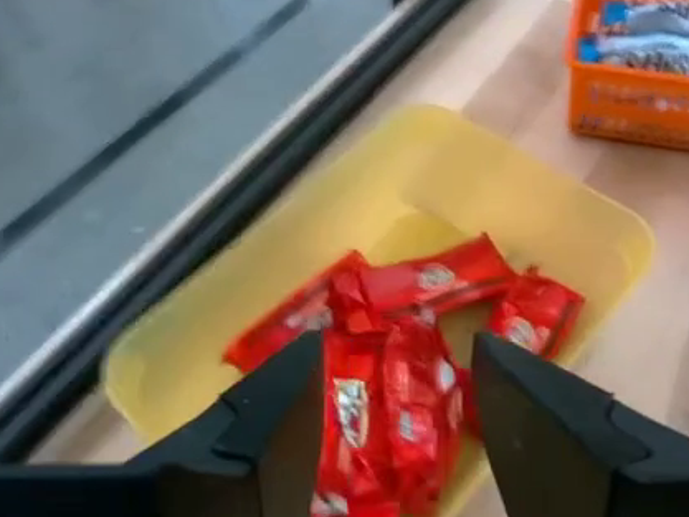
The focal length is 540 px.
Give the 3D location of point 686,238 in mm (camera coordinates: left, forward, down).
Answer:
(-177, 273, -10)

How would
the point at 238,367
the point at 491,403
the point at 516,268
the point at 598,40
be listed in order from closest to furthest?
the point at 491,403, the point at 238,367, the point at 516,268, the point at 598,40

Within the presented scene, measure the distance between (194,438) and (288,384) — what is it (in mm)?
19

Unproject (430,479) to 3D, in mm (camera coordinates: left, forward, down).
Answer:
(-31, 189, 79)

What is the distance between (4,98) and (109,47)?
0.387 metres

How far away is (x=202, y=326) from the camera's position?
222mm

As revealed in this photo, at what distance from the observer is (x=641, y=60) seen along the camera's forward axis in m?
0.290

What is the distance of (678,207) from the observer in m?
0.284

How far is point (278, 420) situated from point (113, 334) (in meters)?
0.211

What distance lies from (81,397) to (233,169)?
0.142m

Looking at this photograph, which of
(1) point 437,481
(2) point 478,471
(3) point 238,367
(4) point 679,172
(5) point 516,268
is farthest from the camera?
(4) point 679,172

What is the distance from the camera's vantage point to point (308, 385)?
3.21 inches

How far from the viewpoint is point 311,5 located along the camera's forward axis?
192.1cm

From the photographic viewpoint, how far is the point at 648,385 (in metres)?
0.234

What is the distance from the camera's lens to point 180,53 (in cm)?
183.5

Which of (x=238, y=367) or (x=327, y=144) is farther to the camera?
(x=327, y=144)

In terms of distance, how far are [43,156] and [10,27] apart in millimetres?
769

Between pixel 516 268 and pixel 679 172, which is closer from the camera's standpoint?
pixel 516 268

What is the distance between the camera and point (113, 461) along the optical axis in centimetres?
23.9

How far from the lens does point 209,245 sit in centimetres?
28.0

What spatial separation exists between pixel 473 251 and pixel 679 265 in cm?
10.7

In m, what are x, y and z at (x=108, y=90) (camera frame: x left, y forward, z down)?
(0.775, 1.761, -0.553)
